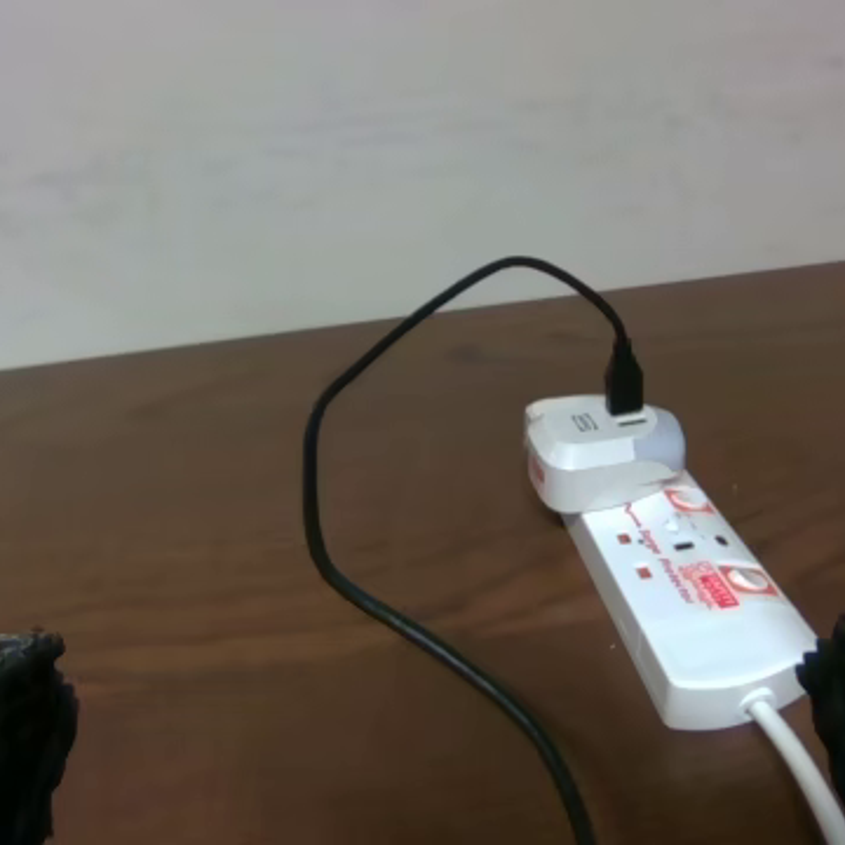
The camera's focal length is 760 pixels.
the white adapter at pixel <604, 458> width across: 2.7 inches
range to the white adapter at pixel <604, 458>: 13.1 inches
